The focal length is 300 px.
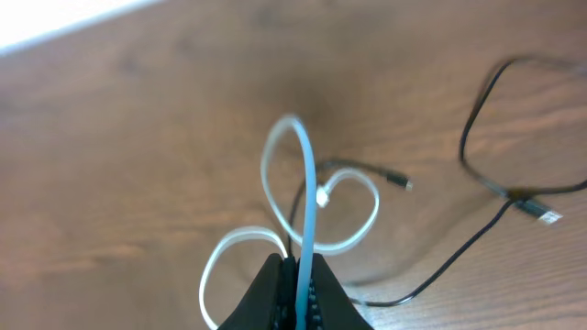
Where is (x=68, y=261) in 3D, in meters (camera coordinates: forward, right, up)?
(0.358, -0.276, -0.117)

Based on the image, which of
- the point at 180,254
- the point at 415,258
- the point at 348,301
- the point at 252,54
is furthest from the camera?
the point at 252,54

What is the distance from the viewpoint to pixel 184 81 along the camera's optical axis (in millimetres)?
387

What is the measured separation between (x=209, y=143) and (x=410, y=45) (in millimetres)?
270

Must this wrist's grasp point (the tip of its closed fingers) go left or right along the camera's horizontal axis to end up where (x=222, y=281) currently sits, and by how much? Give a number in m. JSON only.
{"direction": "left", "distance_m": 0.080}

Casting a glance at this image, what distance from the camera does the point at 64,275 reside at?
355mm

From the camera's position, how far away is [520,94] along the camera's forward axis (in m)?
0.326

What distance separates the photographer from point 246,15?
1.298 ft

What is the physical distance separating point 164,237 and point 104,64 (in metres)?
0.260

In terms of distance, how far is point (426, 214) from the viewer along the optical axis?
31.4 cm

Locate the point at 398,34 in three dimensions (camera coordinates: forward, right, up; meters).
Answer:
(0.360, 0.125, 0.159)

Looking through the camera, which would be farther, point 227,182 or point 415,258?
point 227,182

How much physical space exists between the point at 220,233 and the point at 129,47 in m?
0.291

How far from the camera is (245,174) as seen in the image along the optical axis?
350 mm

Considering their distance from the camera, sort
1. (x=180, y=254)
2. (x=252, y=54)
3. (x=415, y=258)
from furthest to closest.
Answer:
1. (x=252, y=54)
2. (x=180, y=254)
3. (x=415, y=258)

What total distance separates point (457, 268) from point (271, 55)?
0.321 metres

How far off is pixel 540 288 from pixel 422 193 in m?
0.139

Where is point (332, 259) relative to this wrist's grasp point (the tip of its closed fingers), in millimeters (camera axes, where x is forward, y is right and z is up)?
(222, 40, -67)

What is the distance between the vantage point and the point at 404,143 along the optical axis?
1.090ft

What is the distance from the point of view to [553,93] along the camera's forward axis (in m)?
0.322

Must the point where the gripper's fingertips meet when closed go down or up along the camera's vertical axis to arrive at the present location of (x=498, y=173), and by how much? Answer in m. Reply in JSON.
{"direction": "up", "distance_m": 0.025}

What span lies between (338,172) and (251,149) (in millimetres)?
106

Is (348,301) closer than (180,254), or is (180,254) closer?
(348,301)

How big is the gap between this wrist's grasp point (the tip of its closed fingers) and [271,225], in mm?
242

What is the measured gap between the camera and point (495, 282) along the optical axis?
0.292 meters

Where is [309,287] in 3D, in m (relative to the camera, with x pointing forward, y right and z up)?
(0.075, 0.003, -0.031)
